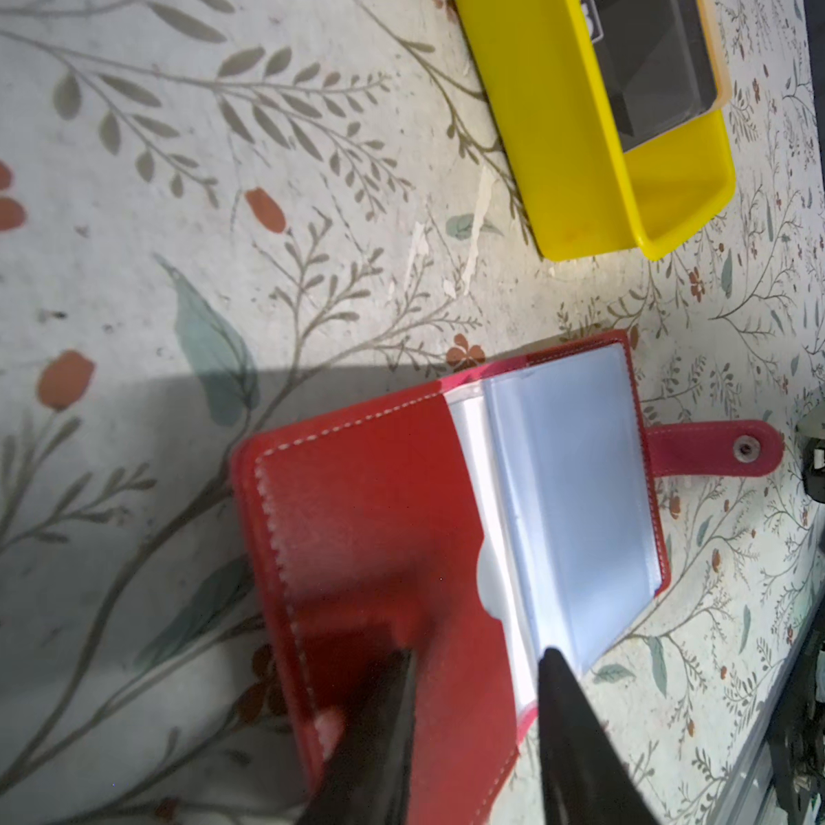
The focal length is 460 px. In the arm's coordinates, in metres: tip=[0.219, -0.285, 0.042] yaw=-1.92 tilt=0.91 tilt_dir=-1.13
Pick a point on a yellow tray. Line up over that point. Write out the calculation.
Yellow tray: pixel (608, 199)
Spot straight below the gripper: (419, 657)
Gap right in the image ≈ 0.045 m
Gap up in the image ≈ 0.111 m
Image right, in the arm's axes = (cos(yaw), sin(yaw)) = (cos(-1.92), sin(-1.92)) = (-0.342, -0.940)
Image up, in the arm's axes = (-sin(yaw), cos(yaw)) = (0.940, -0.342)
Move = gap right · image right + gap up · image up = 0.045 · (-0.342, -0.940) + 0.111 · (0.940, -0.342) = (0.089, -0.080) m
Target = tip + move = (0.219, -0.285) + (0.089, -0.080) = (0.308, -0.365) m
Distance to move = √(0.089² + (-0.080)²) = 0.120 m
Lined up before the move (within 0.02 m)? 0.120 ≥ 0.02, so no
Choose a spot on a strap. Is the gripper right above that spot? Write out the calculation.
Strap: pixel (705, 448)
Spot straight below the gripper: (419, 657)
Gap right in the image ≈ 0.124 m
Gap up in the image ≈ 0.048 m
Image right, in the arm's axes = (cos(yaw), sin(yaw)) = (cos(-1.92), sin(-1.92)) = (-0.342, -0.940)
Image up, in the arm's axes = (-sin(yaw), cos(yaw)) = (0.940, -0.342)
Move = gap right · image right + gap up · image up = 0.124 · (-0.342, -0.940) + 0.048 · (0.940, -0.342) = (0.003, -0.133) m
Target = tip + move = (0.219, -0.285) + (0.003, -0.133) = (0.222, -0.418) m
Distance to move = √(0.003² + (-0.133)²) = 0.133 m
Lined up (within 0.02 m)? 0.133 ≥ 0.02, so no
